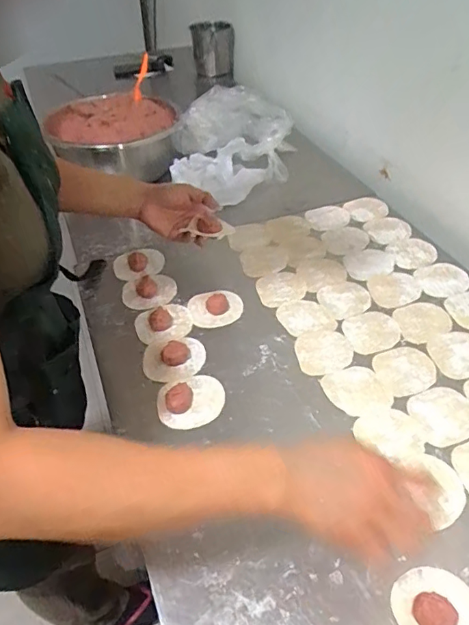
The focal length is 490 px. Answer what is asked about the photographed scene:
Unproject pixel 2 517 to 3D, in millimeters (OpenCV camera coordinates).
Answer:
(-150, 132, 317)

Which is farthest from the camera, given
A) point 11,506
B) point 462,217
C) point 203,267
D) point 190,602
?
point 462,217

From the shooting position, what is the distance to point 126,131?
0.963 meters

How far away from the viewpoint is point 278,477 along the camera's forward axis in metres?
0.371

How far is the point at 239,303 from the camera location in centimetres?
74.1

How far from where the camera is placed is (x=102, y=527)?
1.102ft

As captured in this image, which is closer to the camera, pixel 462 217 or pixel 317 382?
pixel 317 382

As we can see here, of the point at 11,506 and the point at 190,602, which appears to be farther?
the point at 190,602

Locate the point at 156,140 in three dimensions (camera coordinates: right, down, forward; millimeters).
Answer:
(-144, -316, 904)

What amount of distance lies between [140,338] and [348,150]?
60.5 cm

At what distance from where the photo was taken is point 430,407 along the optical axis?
1.971ft

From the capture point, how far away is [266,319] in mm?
716

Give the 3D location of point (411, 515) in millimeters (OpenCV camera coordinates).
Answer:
(140, 161, 389)

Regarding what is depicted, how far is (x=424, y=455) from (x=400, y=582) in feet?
0.469

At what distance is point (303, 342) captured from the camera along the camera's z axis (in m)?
0.684

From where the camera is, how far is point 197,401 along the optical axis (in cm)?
61.8

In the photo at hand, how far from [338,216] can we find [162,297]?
0.369 m

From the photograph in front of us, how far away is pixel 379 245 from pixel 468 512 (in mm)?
461

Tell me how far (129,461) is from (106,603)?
895 millimetres

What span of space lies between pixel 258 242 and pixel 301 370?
0.270 meters

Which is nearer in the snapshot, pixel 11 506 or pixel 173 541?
pixel 11 506

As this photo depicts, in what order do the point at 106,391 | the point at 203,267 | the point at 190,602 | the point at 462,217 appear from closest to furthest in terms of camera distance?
the point at 190,602 → the point at 106,391 → the point at 203,267 → the point at 462,217

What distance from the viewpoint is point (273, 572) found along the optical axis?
1.545 ft
